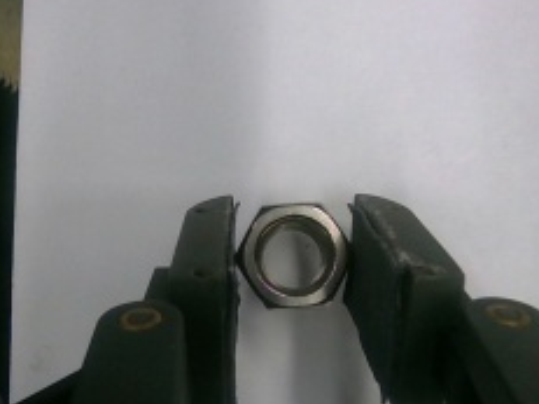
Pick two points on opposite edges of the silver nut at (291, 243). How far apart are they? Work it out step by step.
Physical size ≈ 1.9 cm
Edges: (291, 204), (291, 307)
Size in the image = 307 − 204 = 103 px
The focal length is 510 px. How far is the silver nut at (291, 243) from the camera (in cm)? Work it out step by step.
Distance from the camera = focal length × physical size / size in the image = 510 × 1.9 / 103 = 9.4 cm
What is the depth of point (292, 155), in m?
0.12
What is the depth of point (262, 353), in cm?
11.4
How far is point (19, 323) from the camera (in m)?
0.12
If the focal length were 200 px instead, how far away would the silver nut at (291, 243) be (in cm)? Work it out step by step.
Distance from the camera = focal length × physical size / size in the image = 200 × 1.9 / 103 = 3.7 cm
